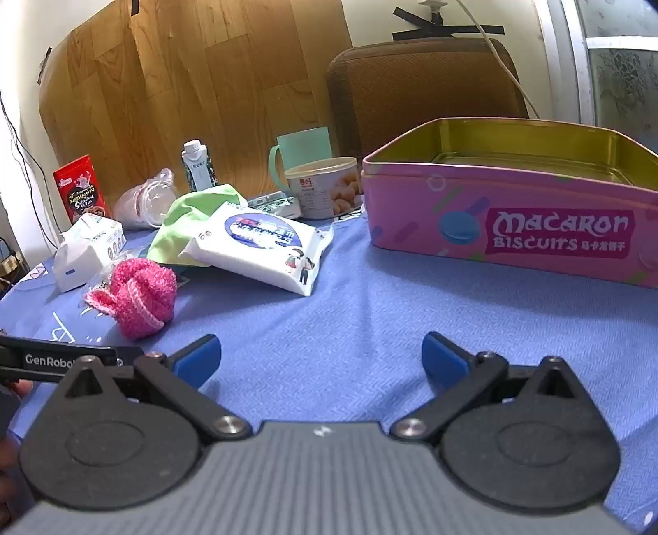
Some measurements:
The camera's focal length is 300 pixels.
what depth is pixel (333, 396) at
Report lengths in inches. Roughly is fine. 5 in.
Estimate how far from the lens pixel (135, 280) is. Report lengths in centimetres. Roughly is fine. 19 cm.
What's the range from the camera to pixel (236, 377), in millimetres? 154 mm.
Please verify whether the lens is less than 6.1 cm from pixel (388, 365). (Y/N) N.
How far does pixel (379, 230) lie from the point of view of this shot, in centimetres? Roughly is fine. 24 cm.
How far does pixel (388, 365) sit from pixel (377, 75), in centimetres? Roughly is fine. 48 cm.
